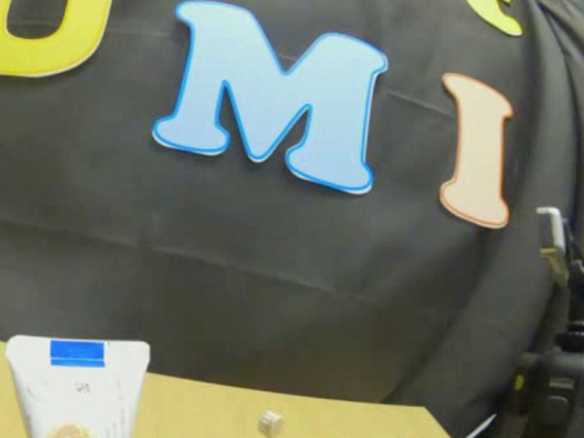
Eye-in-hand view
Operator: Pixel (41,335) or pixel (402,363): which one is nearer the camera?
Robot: Pixel (41,335).
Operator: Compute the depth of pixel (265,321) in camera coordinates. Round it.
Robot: 0.82 meters.
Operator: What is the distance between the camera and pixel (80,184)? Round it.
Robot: 0.67 meters.
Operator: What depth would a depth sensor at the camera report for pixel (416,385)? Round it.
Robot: 1.01 meters.
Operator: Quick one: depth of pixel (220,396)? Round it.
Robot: 0.62 meters.
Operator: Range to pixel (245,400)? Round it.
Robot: 0.64 meters.
